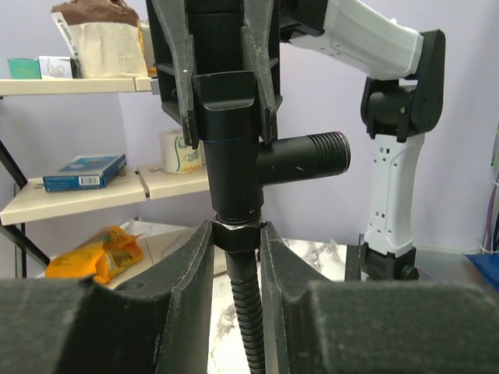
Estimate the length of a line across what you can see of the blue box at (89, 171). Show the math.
Physical size: about 14.6 cm
Endpoints: (49, 174), (120, 170)
Apparent size = sqrt((120 - 49)^2 + (174 - 170)^2) = 71 px
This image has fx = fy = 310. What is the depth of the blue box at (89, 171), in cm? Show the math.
Depth = focal length * physical size / apparent size = 310 * 14.6 / 71 = 63.7 cm
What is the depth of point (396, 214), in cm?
46.5
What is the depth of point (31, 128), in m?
0.72
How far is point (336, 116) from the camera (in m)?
0.78
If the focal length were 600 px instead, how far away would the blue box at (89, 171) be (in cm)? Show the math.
Depth = focal length * physical size / apparent size = 600 * 14.6 / 71 = 123.4 cm
